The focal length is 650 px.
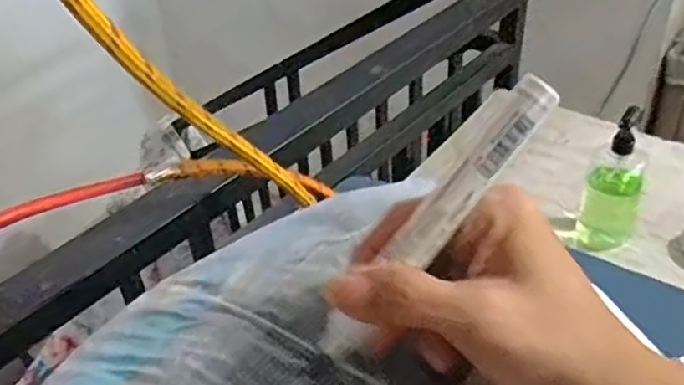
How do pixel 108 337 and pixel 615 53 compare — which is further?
pixel 615 53

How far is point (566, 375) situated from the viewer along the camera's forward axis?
0.22m

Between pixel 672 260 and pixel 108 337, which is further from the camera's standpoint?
pixel 672 260

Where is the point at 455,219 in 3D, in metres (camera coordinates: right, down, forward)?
(0.041, 0.010, 0.236)

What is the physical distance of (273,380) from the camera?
0.853 ft

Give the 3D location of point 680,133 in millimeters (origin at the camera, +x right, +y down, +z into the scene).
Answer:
(1173, -205, 2272)

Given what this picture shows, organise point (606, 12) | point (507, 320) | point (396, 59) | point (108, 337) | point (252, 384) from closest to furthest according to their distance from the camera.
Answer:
point (507, 320) → point (252, 384) → point (108, 337) → point (396, 59) → point (606, 12)

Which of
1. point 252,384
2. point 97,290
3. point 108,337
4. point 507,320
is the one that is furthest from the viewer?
point 97,290

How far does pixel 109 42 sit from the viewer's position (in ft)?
1.22

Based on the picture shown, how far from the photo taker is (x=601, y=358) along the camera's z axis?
222mm

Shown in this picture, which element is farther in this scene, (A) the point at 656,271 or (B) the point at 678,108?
(B) the point at 678,108

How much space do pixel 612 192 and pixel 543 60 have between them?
1.47 meters

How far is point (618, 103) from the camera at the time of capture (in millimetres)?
2273

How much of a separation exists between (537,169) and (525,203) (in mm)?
867

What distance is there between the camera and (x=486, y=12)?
124.7cm

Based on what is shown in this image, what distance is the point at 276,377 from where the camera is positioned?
0.856 ft

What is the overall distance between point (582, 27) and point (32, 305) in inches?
76.62

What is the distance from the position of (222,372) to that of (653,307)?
0.65 m

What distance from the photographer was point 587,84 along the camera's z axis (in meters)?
2.26

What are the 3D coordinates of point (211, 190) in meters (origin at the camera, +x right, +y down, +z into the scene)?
(-0.147, -0.002, 0.739)

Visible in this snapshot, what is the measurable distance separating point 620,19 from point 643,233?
1.33 m

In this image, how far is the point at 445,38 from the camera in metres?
1.39

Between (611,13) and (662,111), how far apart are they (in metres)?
0.43
